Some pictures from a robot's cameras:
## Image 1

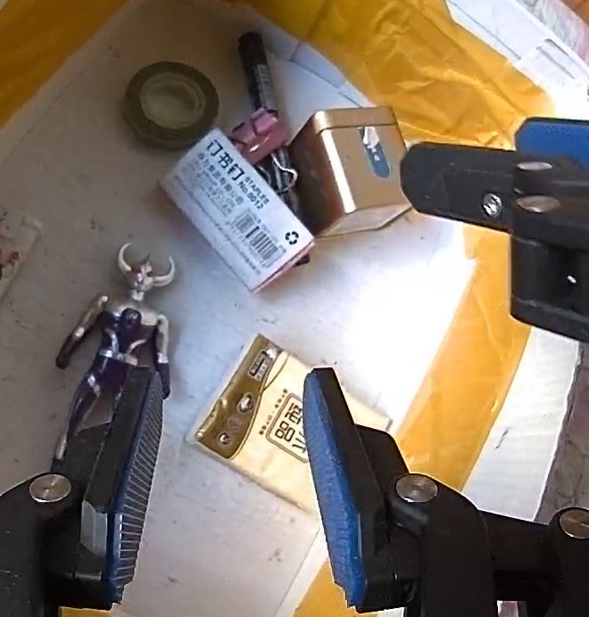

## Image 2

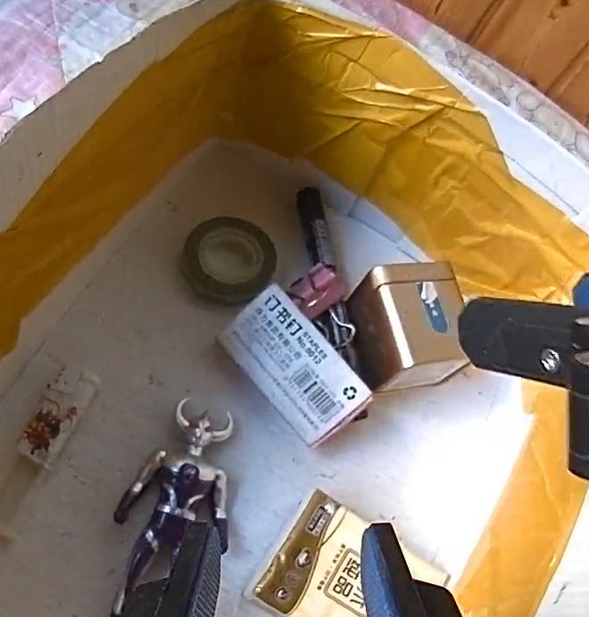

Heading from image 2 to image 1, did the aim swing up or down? down
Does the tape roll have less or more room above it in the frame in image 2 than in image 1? more
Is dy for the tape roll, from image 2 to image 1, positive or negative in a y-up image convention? positive
